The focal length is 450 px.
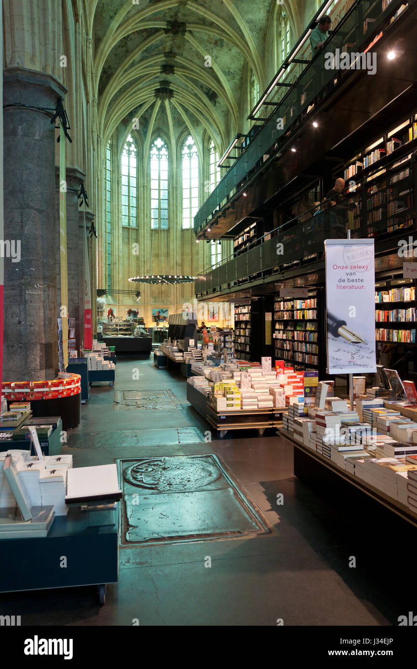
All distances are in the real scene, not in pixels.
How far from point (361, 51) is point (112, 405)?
778cm

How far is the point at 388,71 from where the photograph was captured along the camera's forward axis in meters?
6.76

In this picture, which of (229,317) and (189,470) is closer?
(189,470)

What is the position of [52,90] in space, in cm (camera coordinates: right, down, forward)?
(-229, -357, 662)

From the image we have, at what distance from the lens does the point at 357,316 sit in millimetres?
4156

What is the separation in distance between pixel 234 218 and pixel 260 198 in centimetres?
274

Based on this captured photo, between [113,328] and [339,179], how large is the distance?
19.4m

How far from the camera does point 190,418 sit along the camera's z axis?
8.18 meters

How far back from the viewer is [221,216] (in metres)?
17.3

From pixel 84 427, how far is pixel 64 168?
424 cm

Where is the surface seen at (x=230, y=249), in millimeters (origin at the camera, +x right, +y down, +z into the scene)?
(1535, -5827, 31000)

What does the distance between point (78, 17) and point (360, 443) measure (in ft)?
52.2

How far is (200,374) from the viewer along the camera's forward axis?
10836 millimetres

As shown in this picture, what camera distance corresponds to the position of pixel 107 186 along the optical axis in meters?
34.6

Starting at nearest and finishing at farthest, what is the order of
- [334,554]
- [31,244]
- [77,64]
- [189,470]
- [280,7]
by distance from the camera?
[334,554]
[189,470]
[31,244]
[77,64]
[280,7]

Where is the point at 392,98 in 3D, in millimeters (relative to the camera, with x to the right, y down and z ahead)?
(3115, -3995, 7648)

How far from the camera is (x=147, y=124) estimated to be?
36.6 m

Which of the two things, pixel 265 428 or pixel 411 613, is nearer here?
pixel 411 613

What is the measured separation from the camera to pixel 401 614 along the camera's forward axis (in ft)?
8.14

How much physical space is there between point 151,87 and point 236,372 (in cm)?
3119

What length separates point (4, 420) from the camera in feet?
15.9
